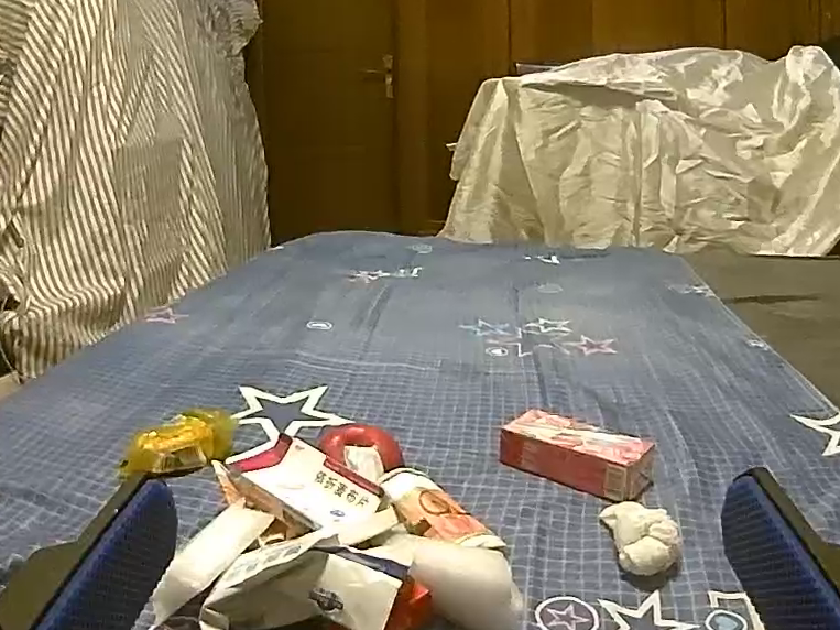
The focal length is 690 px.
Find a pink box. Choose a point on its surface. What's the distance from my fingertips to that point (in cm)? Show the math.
Where the fingertips would meet: at (455, 476), depth ≈ 12.9 cm
Pink box: at (577, 454), depth ≈ 53.3 cm
Ahead = object depth - fingertip depth = 53.3 - 12.9 = 40.4 cm
Right of the fingertips ≈ 10.1 cm
Down from the fingertips ≈ 9.7 cm
Distance = √(ahead² + right² + down²) = √(40.4² + 10.1² + 9.7²) = 42.8 cm
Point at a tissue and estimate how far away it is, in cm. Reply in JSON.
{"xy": [643, 536], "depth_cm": 43.6}
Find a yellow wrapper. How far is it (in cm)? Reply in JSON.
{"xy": [172, 441], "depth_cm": 52.9}
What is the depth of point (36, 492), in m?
0.467
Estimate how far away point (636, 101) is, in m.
1.670
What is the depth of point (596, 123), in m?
1.689
